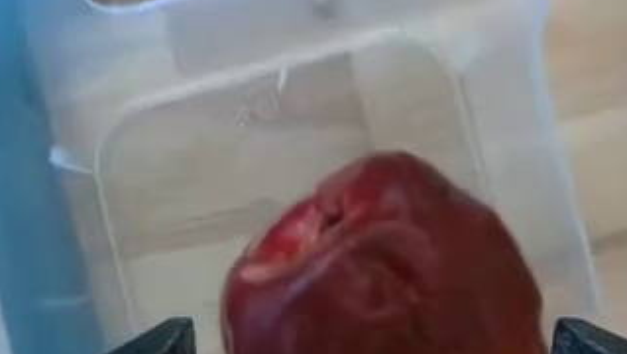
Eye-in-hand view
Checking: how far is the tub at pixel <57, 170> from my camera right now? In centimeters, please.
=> Around 21.1cm
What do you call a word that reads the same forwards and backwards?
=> A palindrome
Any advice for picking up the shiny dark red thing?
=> Grip it gently around its sides, since the surface looks smooth and could slip or get damaged.
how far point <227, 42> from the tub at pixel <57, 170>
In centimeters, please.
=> Around 7.0cm
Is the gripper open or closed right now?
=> It's open, with the two dark fingertips well apart at the bottom of the frame.
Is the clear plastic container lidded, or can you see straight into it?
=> You can see straight into it from above, with no lid visible over the contents.
